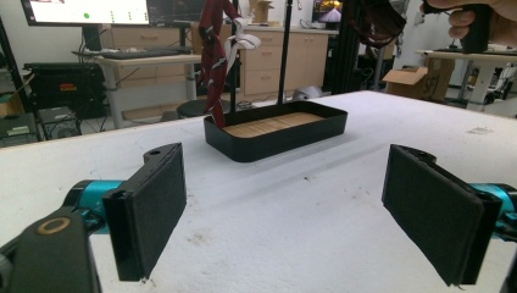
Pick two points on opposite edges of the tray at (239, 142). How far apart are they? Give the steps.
Actual size ~ 19.7 cm
Edges: (207, 143), (345, 119)
Size in pixels = sqrt((345 - 207)**2 + (143 - 119)**2) = 140 px
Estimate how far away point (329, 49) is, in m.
3.689
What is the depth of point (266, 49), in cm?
314.2
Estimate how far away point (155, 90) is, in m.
1.899
